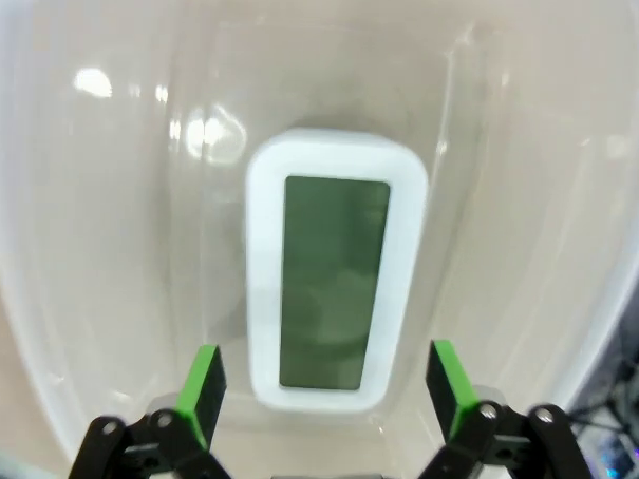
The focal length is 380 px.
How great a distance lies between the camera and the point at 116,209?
19.9cm

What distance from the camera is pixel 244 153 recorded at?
0.616 feet

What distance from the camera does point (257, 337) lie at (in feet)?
0.56

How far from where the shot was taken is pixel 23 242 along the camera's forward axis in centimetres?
20.7

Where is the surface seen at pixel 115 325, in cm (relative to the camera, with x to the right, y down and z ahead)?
(-13.7, 5.7, 23.0)

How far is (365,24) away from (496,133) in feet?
0.28

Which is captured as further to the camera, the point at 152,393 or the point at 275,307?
the point at 152,393

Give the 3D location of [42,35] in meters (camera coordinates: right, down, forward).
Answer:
(-0.158, -0.118, 0.157)

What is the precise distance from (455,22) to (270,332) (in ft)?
0.56

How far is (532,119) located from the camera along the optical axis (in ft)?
0.56

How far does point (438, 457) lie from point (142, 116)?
19.5 cm

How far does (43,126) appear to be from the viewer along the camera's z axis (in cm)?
17.8

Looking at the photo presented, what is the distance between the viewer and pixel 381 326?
167 millimetres

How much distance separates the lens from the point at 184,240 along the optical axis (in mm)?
206

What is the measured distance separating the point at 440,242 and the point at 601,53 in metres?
0.15

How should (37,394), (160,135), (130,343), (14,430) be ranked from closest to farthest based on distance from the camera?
(160,135)
(130,343)
(37,394)
(14,430)

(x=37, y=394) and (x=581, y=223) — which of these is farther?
(x=37, y=394)

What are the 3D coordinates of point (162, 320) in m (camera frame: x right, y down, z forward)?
(-0.100, 0.051, 0.227)

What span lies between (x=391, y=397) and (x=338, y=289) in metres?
0.12

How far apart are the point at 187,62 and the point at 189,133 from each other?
36 mm

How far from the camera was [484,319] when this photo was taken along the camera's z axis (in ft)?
0.69

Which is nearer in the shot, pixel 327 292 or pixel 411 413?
pixel 327 292

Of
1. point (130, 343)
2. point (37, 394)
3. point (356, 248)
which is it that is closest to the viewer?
point (356, 248)
